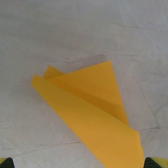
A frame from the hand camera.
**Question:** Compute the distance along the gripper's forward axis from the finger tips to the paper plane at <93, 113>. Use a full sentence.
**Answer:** Ignoring sideways offset, the paper plane at <93, 113> is ahead of the fingertips along the gripper's pointing direction by 0.084 m.

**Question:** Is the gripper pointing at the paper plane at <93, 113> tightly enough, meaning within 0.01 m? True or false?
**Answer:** False

